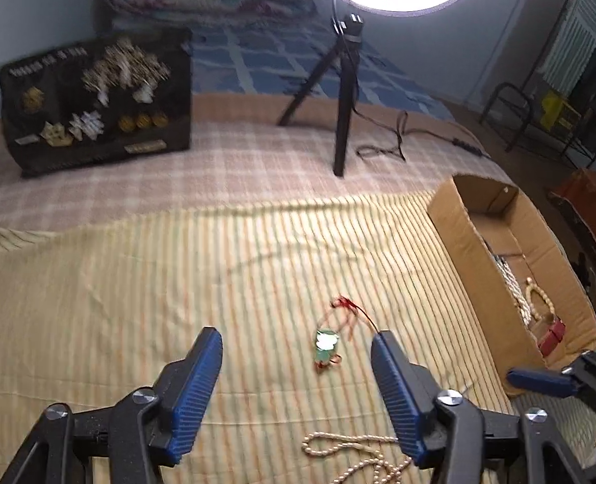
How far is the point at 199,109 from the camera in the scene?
42.4 cm

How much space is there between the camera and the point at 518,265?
0.358m

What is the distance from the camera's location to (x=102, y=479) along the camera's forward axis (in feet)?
0.437

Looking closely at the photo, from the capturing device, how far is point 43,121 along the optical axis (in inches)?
9.53

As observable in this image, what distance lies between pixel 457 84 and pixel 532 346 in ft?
7.001

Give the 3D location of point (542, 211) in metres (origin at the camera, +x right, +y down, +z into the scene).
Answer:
(1.252, -0.171, 1.250)

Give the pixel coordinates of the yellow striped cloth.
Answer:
(63, 301)

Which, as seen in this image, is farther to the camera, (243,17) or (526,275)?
(243,17)

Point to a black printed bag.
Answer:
[99, 97]

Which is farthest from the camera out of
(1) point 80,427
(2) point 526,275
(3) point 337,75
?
(3) point 337,75

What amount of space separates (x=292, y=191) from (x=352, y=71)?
0.164 meters

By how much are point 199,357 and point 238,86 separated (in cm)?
55.1

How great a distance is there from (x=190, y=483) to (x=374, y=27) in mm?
1894

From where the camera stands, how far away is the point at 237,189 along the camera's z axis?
33.1 centimetres

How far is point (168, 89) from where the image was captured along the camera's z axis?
0.299m

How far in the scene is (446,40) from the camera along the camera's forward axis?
1.482 meters

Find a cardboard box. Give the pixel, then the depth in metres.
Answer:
(471, 240), 0.291 metres

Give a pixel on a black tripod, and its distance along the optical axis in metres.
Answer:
(346,87), 0.344 metres

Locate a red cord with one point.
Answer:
(344, 303)

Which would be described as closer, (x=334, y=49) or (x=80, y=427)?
(x=80, y=427)

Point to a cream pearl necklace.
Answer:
(359,469)

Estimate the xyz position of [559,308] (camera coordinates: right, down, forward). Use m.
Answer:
(0.354, 0.085, 0.308)

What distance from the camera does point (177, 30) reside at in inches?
10.20
